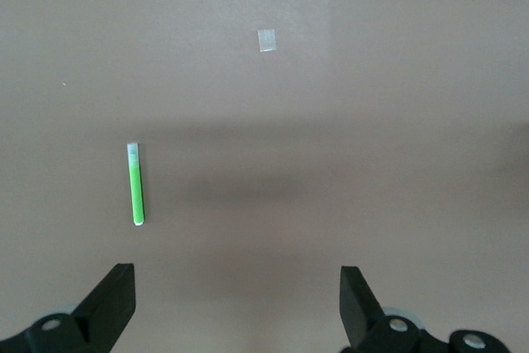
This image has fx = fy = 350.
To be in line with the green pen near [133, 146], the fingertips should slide 186 millimetres to the left.
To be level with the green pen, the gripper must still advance 372 millimetres.
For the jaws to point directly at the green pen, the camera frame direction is up.
